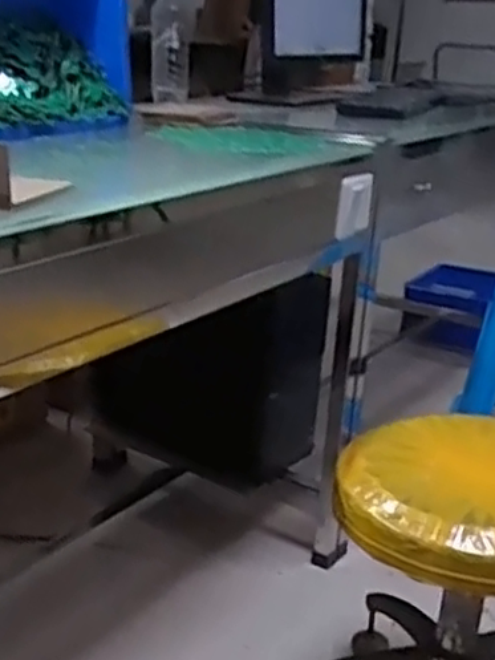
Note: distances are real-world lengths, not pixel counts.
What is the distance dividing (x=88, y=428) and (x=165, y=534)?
43.3 centimetres

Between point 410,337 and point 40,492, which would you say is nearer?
point 40,492

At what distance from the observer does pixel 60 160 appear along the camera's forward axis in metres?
1.153

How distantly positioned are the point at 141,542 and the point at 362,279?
0.594 m

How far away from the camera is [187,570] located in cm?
145.5

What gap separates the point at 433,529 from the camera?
0.828 metres

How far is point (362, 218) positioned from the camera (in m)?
1.243

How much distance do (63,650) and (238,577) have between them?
0.344m

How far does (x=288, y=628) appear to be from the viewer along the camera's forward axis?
133.3cm

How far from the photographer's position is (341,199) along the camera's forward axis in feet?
3.939

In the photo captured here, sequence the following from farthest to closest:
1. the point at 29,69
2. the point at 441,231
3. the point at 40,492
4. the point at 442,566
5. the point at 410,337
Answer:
the point at 441,231 → the point at 410,337 → the point at 40,492 → the point at 29,69 → the point at 442,566

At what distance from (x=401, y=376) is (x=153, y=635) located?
1114 mm

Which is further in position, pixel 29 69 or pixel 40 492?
pixel 40 492

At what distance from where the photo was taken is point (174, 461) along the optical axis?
1.895 meters

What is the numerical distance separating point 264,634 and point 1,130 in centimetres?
86.8

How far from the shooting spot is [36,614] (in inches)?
50.26

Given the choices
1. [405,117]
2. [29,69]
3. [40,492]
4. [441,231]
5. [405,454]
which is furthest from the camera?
[441,231]

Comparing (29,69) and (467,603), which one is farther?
(29,69)

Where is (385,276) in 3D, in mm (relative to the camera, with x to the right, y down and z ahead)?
(431, -156, 2661)

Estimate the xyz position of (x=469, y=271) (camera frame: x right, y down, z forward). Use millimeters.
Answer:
(667, -164, 2579)

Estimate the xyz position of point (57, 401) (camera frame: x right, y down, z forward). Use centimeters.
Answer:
(-47.6, 18.2, 203.3)

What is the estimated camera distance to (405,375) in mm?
2164

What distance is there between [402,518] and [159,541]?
0.706 meters
